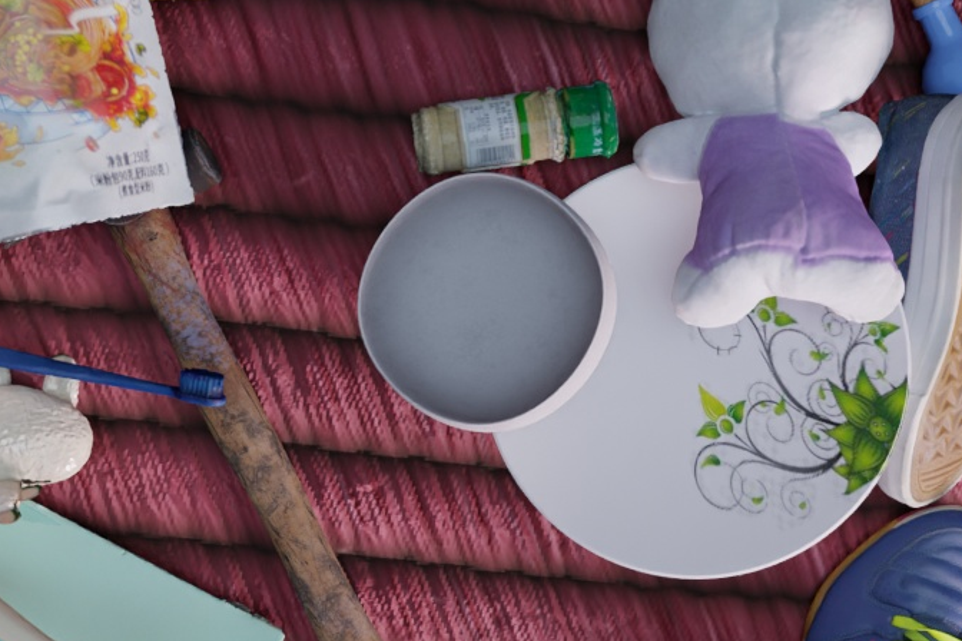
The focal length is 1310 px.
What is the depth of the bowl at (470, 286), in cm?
69.9
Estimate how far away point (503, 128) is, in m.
0.692
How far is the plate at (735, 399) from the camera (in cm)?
72.1
